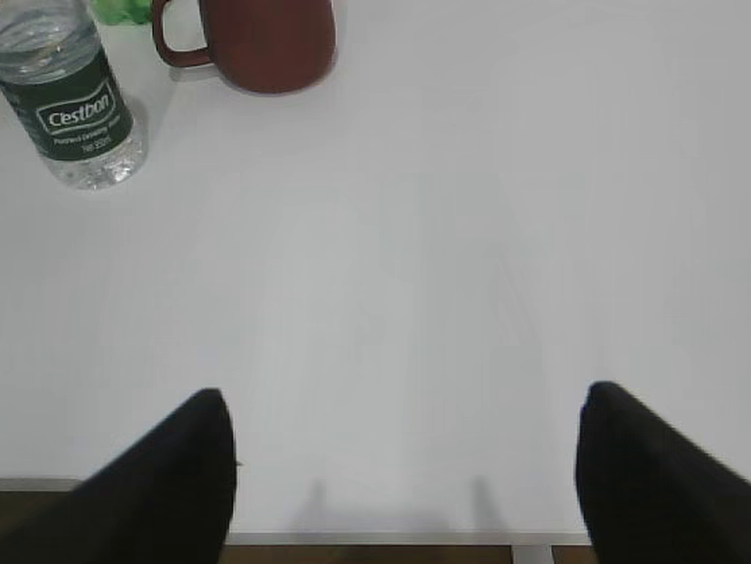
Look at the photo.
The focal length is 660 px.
(1) How far does the TCP still need to travel forward to reach the level of the bottle, in centimetres?
Solution: Around 26.6 cm.
(2) What lateral correction lines the TCP up with the bottle, in centimetres?
Solution: 18.1 cm left.
(3) Up or down relative to the camera picture to get the arm pointing at the bottle?
Solution: Up.
